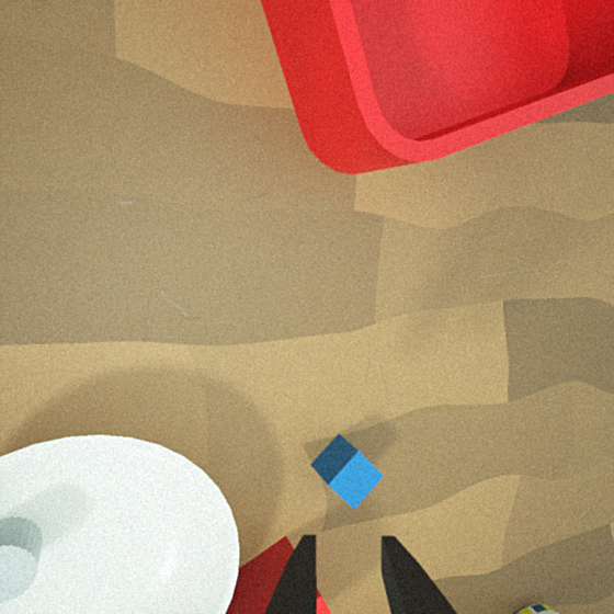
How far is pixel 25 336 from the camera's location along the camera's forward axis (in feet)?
0.545

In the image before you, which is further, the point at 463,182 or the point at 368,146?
the point at 463,182

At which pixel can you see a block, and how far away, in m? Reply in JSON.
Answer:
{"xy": [347, 470], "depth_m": 0.203}

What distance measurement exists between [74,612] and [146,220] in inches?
5.82

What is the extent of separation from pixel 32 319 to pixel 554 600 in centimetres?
32.7

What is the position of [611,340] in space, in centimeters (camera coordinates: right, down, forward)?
(17.4, 1.9, 28.2)

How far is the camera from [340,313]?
0.693ft

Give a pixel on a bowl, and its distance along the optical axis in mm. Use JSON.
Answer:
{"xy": [121, 529], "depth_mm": 185}

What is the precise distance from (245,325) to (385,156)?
83 millimetres

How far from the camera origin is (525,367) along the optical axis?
0.259 metres

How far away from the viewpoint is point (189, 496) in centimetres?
18.3

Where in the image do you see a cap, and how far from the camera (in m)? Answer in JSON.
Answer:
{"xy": [18, 556], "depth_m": 0.154}

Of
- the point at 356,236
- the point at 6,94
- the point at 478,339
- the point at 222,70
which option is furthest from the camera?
the point at 478,339

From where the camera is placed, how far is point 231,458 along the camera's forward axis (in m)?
0.202

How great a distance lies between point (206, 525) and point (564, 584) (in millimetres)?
243

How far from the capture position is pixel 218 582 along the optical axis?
183 mm

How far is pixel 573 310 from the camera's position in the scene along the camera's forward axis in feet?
0.873

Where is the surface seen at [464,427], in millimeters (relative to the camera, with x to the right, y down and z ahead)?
(80, 61, 249)

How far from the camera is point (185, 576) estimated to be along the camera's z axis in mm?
190

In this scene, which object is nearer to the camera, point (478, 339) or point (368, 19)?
point (368, 19)
